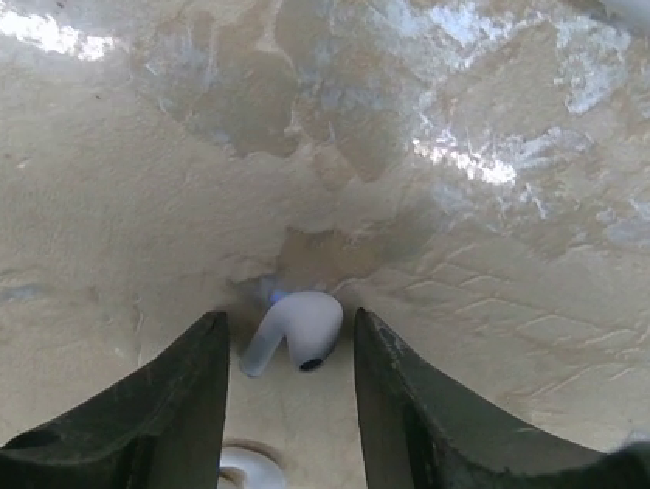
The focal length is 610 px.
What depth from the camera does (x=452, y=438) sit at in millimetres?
73

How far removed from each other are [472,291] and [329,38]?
6.8 centimetres

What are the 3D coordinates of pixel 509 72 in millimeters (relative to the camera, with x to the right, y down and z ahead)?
(36, -34, 122)

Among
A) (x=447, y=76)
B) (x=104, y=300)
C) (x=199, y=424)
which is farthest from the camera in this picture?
(x=104, y=300)

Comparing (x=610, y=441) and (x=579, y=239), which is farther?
(x=610, y=441)

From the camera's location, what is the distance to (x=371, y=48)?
0.388ft

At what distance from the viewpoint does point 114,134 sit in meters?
0.12

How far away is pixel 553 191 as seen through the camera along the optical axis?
135mm

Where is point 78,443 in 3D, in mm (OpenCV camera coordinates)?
(-29, 23, 69)

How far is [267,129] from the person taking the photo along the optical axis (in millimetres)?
125

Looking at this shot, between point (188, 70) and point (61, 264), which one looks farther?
point (61, 264)

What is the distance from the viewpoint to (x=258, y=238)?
0.453ft

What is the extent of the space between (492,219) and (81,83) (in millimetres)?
92

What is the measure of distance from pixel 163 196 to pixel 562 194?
87mm

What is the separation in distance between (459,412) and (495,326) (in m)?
0.07

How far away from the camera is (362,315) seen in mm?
140

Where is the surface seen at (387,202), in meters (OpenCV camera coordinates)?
(0.013, -0.009, 0.135)

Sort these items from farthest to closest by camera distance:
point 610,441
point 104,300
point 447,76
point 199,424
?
point 610,441 → point 104,300 → point 447,76 → point 199,424

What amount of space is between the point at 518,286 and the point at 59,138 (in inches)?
4.27

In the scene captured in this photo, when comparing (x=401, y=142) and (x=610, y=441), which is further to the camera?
(x=610, y=441)

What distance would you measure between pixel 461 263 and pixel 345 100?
0.156 ft

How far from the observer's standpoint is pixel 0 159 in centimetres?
12.6

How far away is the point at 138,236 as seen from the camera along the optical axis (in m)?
0.14
